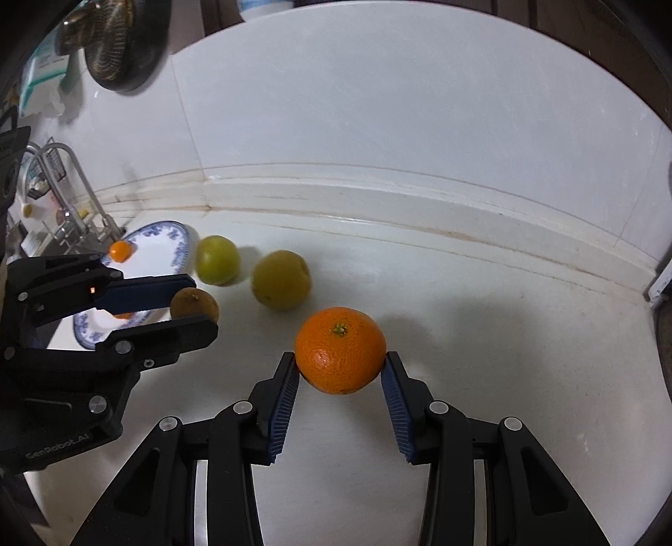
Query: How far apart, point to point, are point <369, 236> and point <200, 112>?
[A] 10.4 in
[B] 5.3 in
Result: A
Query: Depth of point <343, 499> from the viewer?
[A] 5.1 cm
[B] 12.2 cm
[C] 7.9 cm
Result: B
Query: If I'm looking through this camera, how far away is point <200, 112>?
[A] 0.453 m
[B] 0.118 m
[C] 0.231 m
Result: C
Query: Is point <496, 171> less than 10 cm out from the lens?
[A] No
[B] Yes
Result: A
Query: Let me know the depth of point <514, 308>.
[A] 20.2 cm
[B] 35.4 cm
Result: A
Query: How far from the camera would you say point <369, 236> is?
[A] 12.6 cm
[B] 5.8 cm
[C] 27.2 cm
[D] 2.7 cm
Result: C
